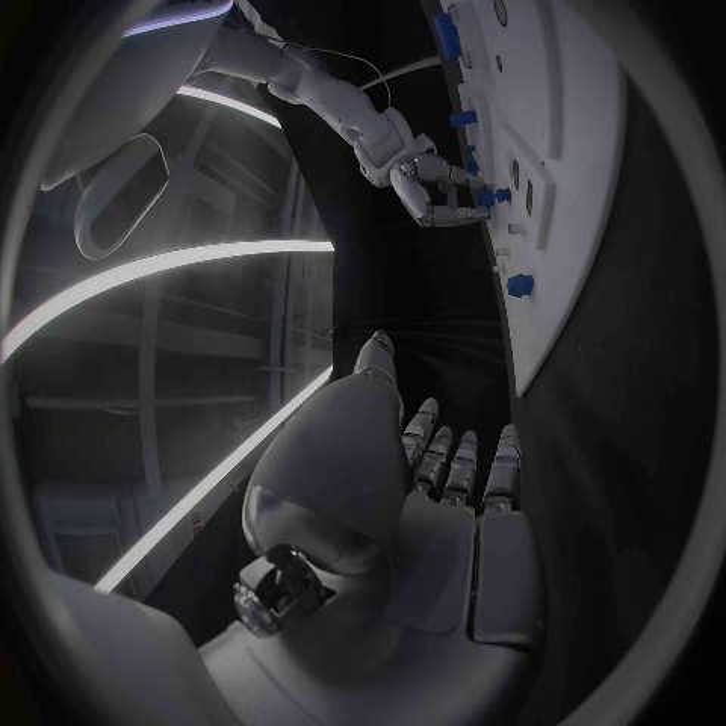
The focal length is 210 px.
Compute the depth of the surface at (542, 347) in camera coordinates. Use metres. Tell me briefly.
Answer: Roughly 0.13 m.
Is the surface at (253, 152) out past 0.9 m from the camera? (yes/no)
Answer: yes
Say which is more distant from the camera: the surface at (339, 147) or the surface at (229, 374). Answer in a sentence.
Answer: That would be the surface at (229, 374).
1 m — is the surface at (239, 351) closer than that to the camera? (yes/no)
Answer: no
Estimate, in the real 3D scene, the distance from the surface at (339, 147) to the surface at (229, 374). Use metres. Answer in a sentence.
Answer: It's about 1.94 m.
